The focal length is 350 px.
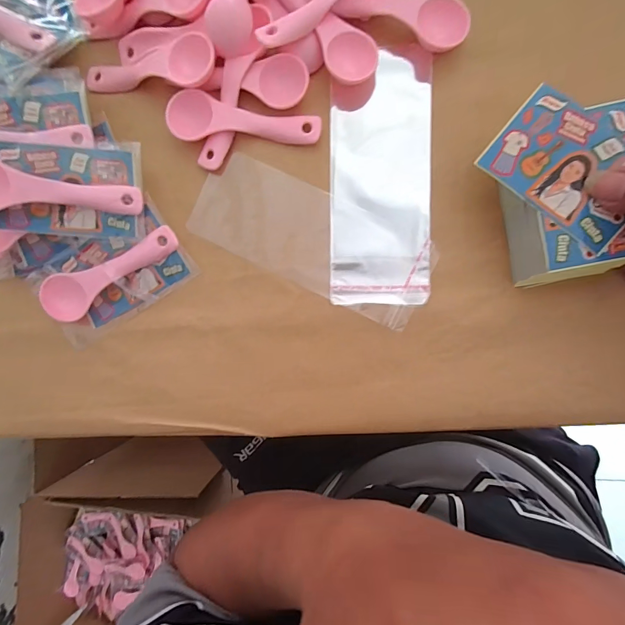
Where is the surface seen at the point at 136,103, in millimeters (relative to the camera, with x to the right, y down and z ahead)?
(-135, -159, 267)

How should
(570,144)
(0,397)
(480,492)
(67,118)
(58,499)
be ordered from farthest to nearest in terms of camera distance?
(58,499)
(480,492)
(0,397)
(67,118)
(570,144)

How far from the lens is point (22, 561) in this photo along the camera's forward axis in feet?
2.526

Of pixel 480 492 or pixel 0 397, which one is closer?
pixel 0 397

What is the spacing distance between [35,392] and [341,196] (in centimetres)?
28.4

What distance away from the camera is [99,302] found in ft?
0.900

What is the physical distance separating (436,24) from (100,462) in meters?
0.966

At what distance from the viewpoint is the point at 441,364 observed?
0.814 ft

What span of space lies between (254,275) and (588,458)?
44.3cm

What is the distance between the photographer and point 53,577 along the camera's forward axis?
0.819 m

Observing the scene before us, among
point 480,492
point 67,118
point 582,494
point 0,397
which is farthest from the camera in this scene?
point 582,494

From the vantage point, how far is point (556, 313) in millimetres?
245

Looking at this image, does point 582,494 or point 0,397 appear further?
point 582,494

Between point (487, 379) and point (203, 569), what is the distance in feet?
0.766

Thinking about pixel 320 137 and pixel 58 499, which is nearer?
pixel 320 137

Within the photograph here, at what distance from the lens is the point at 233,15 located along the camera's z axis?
236mm

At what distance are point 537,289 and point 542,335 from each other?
1.27 inches

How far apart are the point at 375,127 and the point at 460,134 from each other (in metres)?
0.060

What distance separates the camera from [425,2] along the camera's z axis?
0.231 meters

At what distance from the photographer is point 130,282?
27.2 centimetres

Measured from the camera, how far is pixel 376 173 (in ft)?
0.829

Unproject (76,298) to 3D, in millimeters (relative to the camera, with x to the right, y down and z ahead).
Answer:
(-178, -11, 261)

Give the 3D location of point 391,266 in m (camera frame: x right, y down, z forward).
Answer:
(0.057, -0.033, 0.253)
